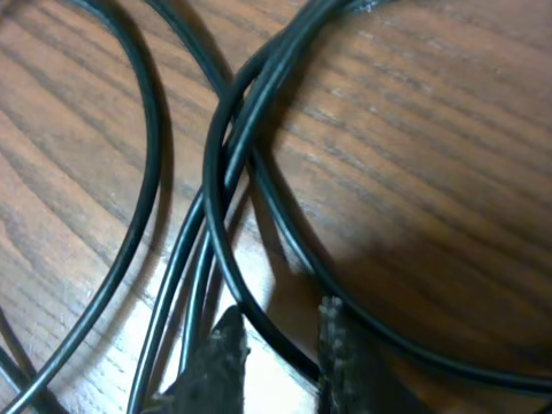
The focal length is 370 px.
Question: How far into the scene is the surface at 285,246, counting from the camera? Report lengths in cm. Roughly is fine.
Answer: 11 cm

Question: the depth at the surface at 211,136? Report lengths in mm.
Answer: 103 mm

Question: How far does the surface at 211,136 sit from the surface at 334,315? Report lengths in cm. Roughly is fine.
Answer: 6 cm

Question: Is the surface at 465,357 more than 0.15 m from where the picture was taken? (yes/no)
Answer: No

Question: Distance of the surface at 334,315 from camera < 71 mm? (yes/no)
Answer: No

